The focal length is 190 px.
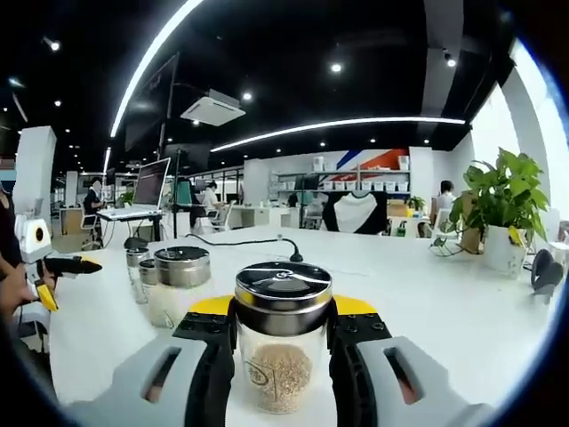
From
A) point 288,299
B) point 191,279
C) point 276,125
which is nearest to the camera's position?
point 288,299

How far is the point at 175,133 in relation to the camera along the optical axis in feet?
13.25

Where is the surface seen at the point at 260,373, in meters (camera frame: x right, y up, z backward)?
(-0.014, -0.096, -0.082)

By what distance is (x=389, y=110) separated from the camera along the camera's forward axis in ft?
10.00

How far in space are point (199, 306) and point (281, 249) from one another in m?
0.58

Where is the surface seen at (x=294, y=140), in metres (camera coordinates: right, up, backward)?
(0.353, 2.144, -5.270)

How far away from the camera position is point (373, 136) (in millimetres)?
4432

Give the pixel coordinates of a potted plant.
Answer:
(505, 203)

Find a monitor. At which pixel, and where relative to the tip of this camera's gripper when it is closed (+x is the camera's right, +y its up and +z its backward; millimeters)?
[150, 185], offset (-644, 189, -604)

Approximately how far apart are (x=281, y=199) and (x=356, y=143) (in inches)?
108.79

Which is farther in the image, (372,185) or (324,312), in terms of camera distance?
(372,185)

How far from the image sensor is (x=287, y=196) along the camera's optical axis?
5565mm

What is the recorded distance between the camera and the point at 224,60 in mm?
1981

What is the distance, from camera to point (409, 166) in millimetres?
3889

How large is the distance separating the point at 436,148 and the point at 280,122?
4142 millimetres

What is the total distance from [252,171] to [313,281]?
579.7 cm

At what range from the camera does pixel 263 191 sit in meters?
5.59

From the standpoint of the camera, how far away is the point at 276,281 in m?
0.09

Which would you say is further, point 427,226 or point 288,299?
point 427,226

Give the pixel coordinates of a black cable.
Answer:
[253,240]
